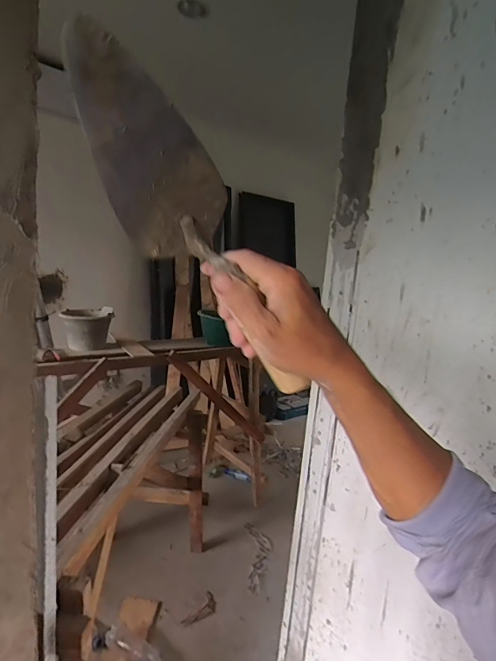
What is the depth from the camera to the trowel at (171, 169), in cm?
30.6
